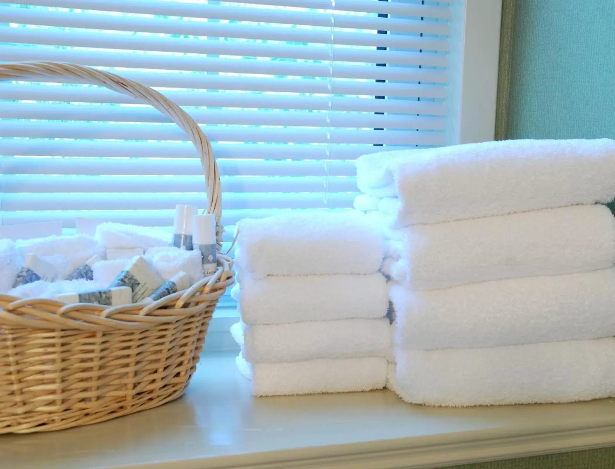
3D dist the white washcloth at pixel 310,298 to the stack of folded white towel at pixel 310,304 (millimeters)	8
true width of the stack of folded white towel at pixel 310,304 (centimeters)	18.2
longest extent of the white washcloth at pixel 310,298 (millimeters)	186
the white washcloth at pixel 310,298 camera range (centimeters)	105.1
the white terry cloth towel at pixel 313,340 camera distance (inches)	41.5
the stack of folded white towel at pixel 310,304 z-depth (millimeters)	1052
